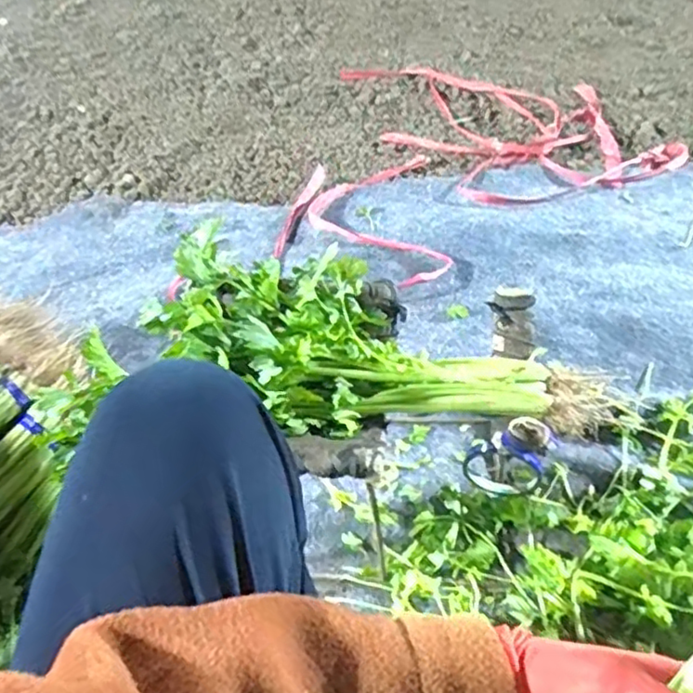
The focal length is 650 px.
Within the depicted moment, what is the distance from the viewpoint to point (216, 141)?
4.742 feet

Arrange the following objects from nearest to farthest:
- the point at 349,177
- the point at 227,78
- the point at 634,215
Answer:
the point at 634,215 → the point at 349,177 → the point at 227,78

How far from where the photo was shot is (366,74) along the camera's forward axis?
1.602m

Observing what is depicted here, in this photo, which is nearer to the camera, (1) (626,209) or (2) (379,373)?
(2) (379,373)

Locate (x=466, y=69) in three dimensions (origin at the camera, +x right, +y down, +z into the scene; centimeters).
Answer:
(29.4, -67.9, 160.3)

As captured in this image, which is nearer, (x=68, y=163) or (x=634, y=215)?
(x=634, y=215)

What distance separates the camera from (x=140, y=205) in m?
1.282

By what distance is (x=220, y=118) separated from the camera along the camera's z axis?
150.7cm

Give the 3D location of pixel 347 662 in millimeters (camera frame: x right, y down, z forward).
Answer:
(1, 157, 325)

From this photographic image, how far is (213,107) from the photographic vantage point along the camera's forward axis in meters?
1.546

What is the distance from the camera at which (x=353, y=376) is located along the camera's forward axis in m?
0.665

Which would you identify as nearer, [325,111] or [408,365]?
[408,365]

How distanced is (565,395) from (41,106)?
158.3 cm

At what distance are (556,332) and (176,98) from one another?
1.122m

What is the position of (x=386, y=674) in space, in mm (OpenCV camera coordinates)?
(19, 158, 316)

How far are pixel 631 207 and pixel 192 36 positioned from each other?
135.6 centimetres

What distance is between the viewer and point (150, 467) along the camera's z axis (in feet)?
1.202

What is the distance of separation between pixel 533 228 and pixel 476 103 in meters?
0.484

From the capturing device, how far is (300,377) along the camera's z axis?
0.653m

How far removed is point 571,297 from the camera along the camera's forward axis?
1.025 metres

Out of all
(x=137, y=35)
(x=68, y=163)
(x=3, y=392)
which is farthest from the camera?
(x=137, y=35)

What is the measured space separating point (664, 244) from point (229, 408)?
0.956 m

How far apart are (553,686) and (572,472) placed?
55.2 centimetres
